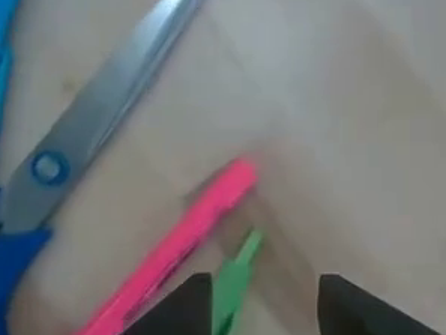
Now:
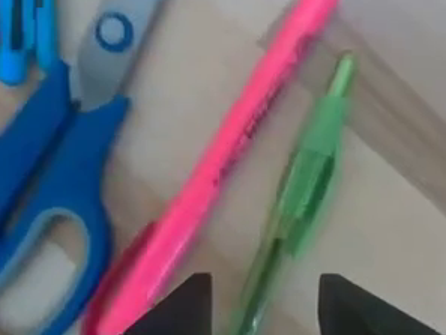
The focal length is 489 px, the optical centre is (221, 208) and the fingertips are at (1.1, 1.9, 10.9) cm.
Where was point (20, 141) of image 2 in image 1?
out of view
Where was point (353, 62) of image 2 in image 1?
[260, 235]
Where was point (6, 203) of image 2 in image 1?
out of view
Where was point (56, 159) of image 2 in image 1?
out of view
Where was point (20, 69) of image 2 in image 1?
out of view
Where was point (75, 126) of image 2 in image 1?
out of view
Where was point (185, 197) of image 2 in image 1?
[96, 325]
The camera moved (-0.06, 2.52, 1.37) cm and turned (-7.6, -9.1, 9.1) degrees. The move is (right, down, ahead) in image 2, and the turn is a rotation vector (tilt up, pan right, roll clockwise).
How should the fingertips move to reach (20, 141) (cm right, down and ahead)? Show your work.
Match in image 1: out of view, so can't triangulate
Depth ≈ 14.6 cm
Right of the camera = (x - centre x) × depth / focal length = (20 - 221) × 14.6 / 489 = -6.0 cm
Down from the camera = (y - centre y) × depth / focal length = (141 - 208) × 14.6 / 489 = -2.0 cm
Offset = (right, down, depth) - fingertips = (-6.0, -2.0, 14.6) - (1.1, 1.9, 10.9) = (-7.1, -3.9, 3.7) cm
Is that point where the fingertips would close? no
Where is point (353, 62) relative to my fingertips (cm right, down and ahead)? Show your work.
Match in image 1: (260, 235)
Lens distortion: small
Without the rotation = (260, 235) rotated by (7.6, 9.1, -9.1) degrees = (339, 157)
Disparity in y = 157 - 62 = 95 px
Pixels from centre = 157 - 208 = -51 px
Depth = (focal length × move down - pixels from centre × move ahead) / disparity = (489 × 2.52 - (-51) × 1.37) / 95 = (1232.28 - (-69.87)) / 95 = 1302.15 / 95 = 13.7 cm
Right of the camera = (x - centre x) × depth / focal length = (353 - 221) × 13.7 / 489 = 3.7 cm
Down from the camera = (y - centre y) × depth / focal length = (62 - 208) × 13.7 / 489 = -4.1 cm
Offset = (right, down, depth) - fingertips = (3.7, -4.1, 13.7) - (1.1, 1.9, 10.9) = (2.6, -6.0, 2.8) cm
Is that point where the fingertips would close? no
